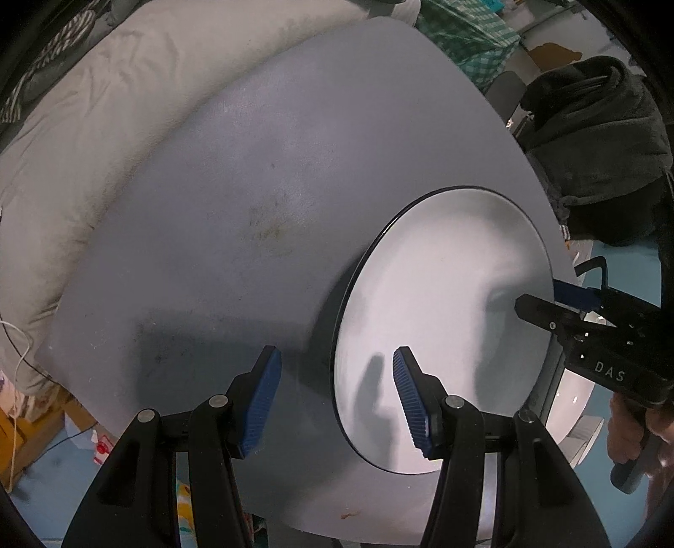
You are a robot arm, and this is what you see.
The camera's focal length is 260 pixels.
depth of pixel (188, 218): 4 inches
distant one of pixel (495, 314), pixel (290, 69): pixel (495, 314)
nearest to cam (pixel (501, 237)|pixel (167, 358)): pixel (167, 358)
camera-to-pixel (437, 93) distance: 6 inches
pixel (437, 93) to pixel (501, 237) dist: 5 inches
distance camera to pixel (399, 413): 5 inches
